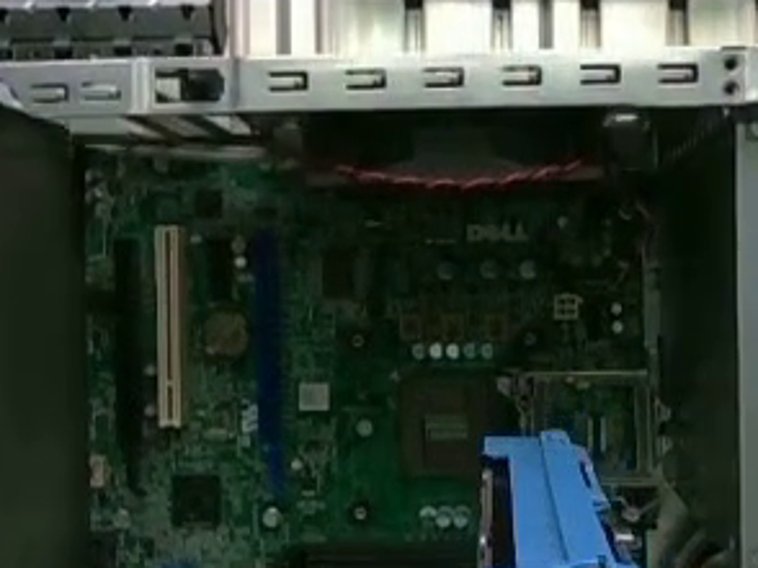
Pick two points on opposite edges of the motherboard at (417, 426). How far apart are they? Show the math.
Actual span ≈ 24.4 cm
Edges: (91, 426), (653, 426)
Span in pixels = 653 - 91 = 562 px
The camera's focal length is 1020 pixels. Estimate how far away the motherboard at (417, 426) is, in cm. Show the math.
Distance = focal length * actual span / span in pixels = 1020 * 24.4 / 562 = 44.3 cm
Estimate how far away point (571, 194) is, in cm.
44.3
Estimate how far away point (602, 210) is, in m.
0.443
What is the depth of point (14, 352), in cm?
35.8
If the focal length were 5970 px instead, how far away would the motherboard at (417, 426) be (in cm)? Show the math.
Distance = focal length * actual span / span in pixels = 5970 * 24.4 / 562 = 259.2 cm
